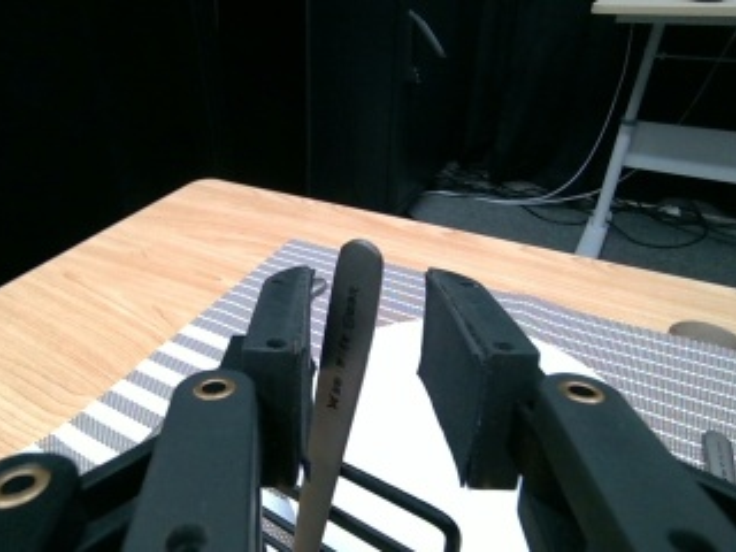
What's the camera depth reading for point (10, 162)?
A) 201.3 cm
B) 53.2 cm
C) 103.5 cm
C

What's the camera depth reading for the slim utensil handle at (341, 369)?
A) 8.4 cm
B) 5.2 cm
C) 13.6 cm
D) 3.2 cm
A

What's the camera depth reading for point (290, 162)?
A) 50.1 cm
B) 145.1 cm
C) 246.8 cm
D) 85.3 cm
B

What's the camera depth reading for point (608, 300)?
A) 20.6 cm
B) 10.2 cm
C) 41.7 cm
C

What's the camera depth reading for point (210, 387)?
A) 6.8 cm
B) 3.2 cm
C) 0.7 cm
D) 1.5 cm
A

